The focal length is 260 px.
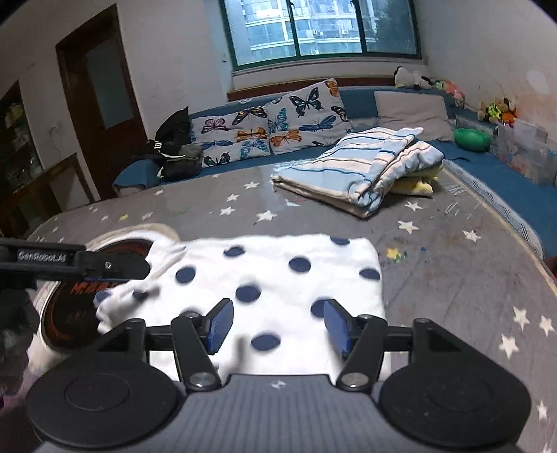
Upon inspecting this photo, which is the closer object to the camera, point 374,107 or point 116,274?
point 116,274

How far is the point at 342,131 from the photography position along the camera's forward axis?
1.699 m

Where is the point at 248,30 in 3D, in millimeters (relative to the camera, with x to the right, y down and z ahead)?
(-303, -2206, 2048)

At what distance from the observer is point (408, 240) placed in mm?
281

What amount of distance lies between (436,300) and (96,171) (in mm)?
3073

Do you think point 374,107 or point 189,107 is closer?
point 374,107

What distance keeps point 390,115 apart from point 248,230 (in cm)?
181.3

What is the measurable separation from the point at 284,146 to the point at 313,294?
1637 millimetres

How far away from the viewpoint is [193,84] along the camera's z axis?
181.5 cm

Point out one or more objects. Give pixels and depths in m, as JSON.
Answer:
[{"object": "grey star-print table", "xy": [453, 279], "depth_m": 0.220}, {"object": "green bowl", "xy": [472, 138], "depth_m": 1.260}, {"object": "folded striped blanket", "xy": [366, 167], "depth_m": 0.336}]

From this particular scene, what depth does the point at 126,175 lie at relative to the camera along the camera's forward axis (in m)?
1.393

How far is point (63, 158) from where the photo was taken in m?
2.091

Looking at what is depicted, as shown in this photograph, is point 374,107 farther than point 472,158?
Yes

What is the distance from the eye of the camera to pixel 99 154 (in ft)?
7.352

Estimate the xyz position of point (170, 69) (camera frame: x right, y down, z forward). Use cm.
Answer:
(-89.8, -144.5, 170.3)

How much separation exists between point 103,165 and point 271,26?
7.695 ft

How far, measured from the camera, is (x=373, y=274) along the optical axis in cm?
21.7

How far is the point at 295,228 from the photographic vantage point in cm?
34.0
